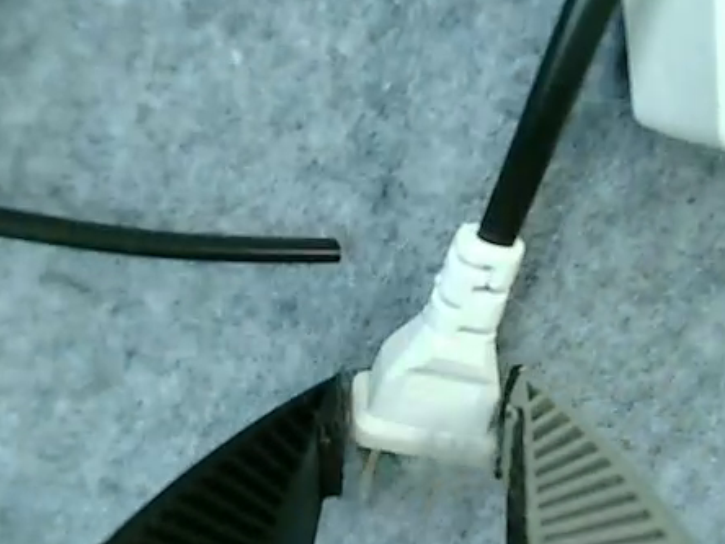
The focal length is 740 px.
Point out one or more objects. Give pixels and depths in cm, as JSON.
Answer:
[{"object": "white plug", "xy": [431, 371], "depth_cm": 11.0}]

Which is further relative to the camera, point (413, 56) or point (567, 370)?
point (567, 370)

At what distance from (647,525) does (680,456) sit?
7.2cm

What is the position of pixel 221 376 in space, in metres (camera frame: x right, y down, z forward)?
(-0.022, 0.016, 0.113)

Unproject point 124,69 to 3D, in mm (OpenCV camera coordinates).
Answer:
(-28, -24, 90)

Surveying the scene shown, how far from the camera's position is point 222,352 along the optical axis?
0.111 meters

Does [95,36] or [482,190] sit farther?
[482,190]

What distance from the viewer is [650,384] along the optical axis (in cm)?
14.0

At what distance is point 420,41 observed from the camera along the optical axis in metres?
0.098

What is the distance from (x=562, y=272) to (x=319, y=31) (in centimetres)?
5.6

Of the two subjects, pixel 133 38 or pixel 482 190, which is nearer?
pixel 133 38

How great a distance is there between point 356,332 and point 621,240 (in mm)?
47

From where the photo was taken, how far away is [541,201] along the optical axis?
115mm

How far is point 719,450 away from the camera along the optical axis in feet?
0.509

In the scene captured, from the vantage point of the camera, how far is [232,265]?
0.105 m

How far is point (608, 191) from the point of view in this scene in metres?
0.117

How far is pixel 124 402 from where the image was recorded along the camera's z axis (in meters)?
0.111

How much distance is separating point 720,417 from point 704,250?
0.140 feet
